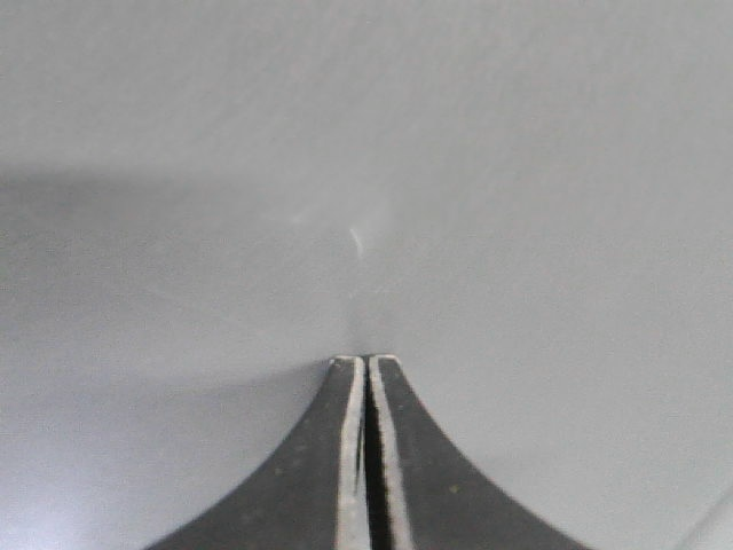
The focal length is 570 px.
Ranking point (407, 460) and point (335, 254) by distance from the camera, which comes out farther? point (335, 254)
Is point (341, 452) in excess of 20 centimeters from the lens? (yes/no) no
Is point (255, 171) or point (218, 409) the nearer one? point (255, 171)
Compute the norm of the vector from point (544, 252) to point (218, 409). No need to be exact. 7 centimeters
Tell me how far into the scene point (544, 252) sits, measured from the camera. No need to be exact. 12 centimeters
For this image, determine the depth of point (263, 369). No need to be exact. 12 centimeters
